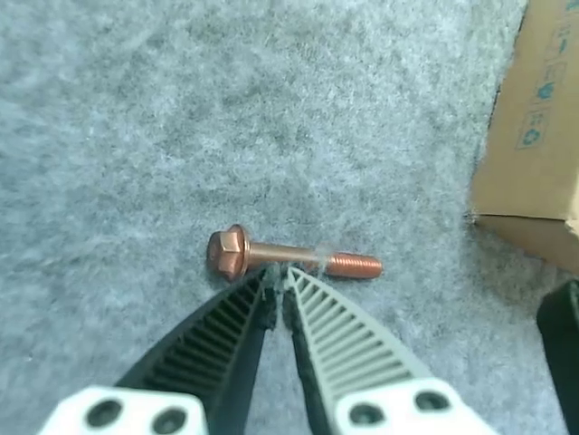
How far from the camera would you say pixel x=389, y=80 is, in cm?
Close to 18 cm.
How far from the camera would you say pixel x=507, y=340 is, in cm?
Depth: 22 cm.
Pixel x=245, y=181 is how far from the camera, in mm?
I'd say 152 mm.
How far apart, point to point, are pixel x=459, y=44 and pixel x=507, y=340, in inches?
Estimated: 6 in.
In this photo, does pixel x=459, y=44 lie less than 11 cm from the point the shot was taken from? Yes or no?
no
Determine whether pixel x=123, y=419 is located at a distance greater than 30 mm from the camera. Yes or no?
yes
